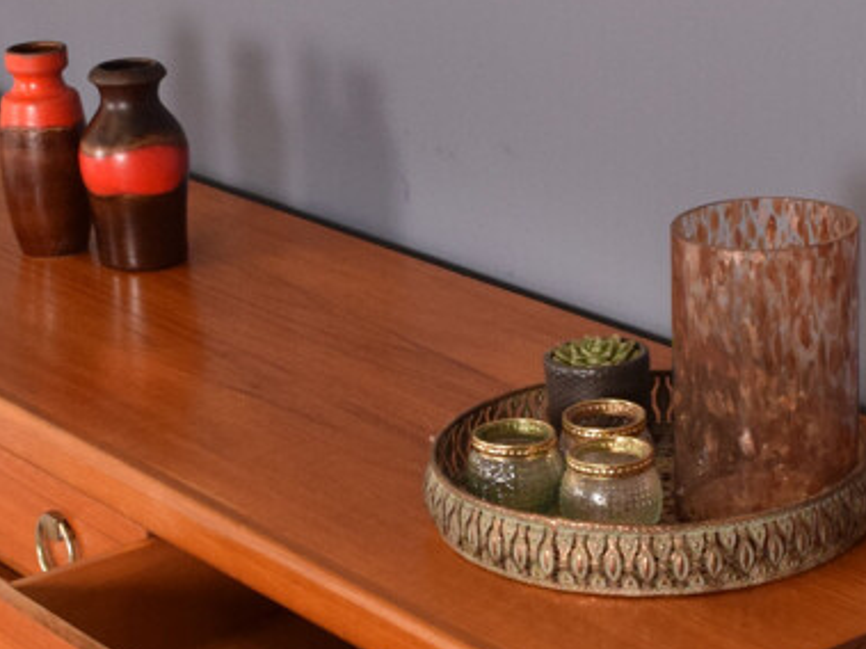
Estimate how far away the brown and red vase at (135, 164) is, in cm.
185.5
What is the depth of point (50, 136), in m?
1.921
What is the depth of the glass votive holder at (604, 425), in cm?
135.9
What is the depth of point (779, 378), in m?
1.329
